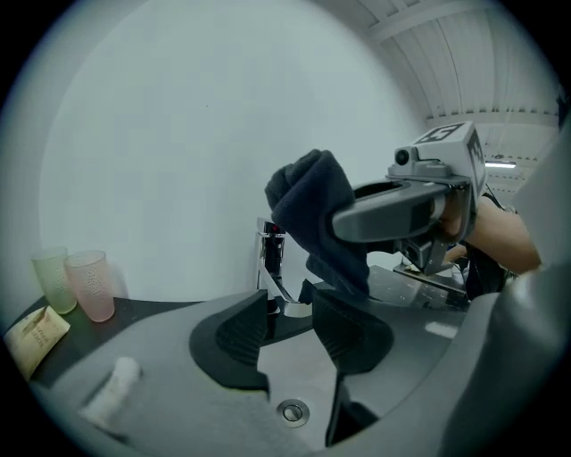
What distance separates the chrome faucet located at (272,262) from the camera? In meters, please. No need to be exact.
Maybe 0.21 meters.
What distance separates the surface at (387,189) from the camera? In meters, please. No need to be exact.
Maybe 0.12 meters.
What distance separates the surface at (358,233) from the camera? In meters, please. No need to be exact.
Maybe 0.09 meters.
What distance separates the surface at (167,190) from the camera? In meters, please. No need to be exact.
Maybe 0.18 meters.
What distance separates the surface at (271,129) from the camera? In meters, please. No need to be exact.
Maybe 0.26 meters.
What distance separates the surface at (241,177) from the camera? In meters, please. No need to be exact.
Maybe 0.24 meters.
